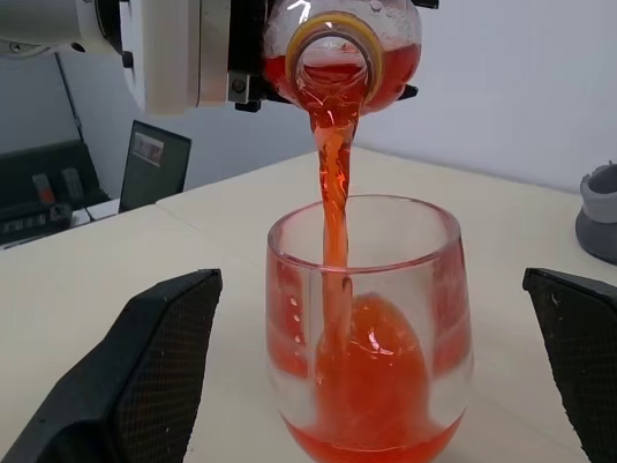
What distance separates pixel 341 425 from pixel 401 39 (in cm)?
13.6

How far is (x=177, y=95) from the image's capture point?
0.17 metres

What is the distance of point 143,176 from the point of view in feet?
3.15

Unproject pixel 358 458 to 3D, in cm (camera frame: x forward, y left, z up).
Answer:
(14.5, -1.6, -7.4)

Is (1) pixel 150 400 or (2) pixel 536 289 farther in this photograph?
(2) pixel 536 289

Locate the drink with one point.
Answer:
(373,430)

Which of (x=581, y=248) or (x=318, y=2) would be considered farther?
(x=581, y=248)

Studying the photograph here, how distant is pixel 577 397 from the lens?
0.08 metres

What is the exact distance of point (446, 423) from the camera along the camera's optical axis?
0.531ft

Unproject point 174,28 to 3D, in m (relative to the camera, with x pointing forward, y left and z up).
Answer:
(0.156, 0.045, 0.069)

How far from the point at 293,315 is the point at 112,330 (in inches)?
3.15

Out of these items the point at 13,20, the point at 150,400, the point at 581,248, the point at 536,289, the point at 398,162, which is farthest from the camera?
the point at 398,162

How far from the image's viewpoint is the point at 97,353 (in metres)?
0.06

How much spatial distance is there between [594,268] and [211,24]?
410 millimetres

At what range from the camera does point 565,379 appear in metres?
0.08

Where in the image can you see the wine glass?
[368,337]

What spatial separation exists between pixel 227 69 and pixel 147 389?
0.459ft

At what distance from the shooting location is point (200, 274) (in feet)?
0.31

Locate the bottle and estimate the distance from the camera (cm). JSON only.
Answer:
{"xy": [339, 43], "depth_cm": 15.5}

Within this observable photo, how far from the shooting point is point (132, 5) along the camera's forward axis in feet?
0.51
